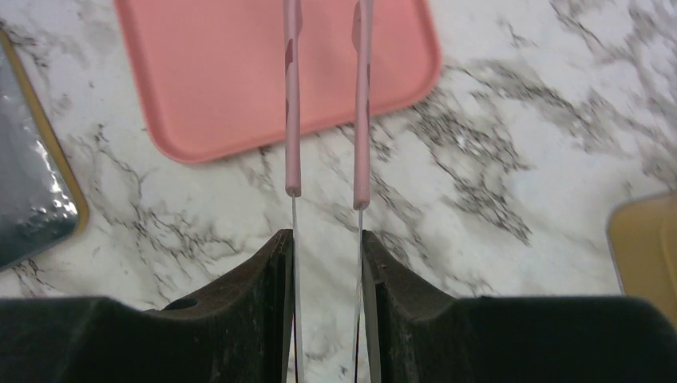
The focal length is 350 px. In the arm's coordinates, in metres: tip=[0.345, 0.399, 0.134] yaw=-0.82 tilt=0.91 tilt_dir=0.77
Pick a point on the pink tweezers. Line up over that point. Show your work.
Pink tweezers: pixel (292, 104)
Spot straight below the gripper: (339, 223)
Error right in the picture ≈ -0.015 m
Error up in the picture ≈ 0.056 m
Picture right, in the arm's axes = (cos(yaw), sin(yaw)) = (cos(-0.82), sin(-0.82)) = (0.682, -0.731)
Picture up, in the arm's axes = (-sin(yaw), cos(yaw)) = (0.731, 0.682)
Move = error right · picture right + error up · picture up = -0.015 · (0.682, -0.731) + 0.056 · (0.731, 0.682) = (0.031, 0.049) m
Goal = tip + move = (0.345, 0.399) + (0.031, 0.049) = (0.376, 0.448) m
Length of the move = √(0.031² + 0.049²) = 0.058 m
Lined up before the move (within 0.02 m)? 0.058 ≥ 0.02, so no
